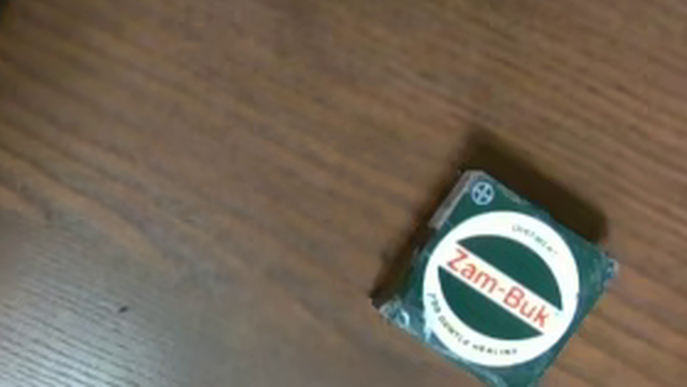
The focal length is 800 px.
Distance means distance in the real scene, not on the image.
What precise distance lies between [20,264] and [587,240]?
0.214 m

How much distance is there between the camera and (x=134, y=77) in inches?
12.15

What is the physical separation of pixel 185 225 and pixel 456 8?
0.132 m

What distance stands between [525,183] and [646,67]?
61mm

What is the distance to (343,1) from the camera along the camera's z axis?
0.319 metres

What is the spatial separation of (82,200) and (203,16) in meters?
0.086

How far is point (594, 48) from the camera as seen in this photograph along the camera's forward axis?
33.2 centimetres

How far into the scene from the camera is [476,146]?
327mm

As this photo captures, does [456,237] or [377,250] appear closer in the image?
[456,237]

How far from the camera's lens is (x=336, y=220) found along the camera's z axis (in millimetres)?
320

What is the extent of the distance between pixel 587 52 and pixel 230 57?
0.135m

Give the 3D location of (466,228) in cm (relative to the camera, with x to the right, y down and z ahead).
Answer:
(4.2, 1.3, 29.9)

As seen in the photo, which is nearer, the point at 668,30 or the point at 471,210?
the point at 471,210

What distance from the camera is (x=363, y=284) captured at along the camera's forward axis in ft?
1.055

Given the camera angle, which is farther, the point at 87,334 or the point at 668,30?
the point at 668,30

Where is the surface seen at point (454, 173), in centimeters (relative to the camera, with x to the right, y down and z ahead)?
(4.1, -0.7, 32.6)

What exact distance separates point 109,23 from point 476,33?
14.0cm

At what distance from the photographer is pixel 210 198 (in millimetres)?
313

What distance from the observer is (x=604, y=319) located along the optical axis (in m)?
0.334

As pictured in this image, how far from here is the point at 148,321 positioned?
1.018ft

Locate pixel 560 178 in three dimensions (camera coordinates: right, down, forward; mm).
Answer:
(80, -5, 331)
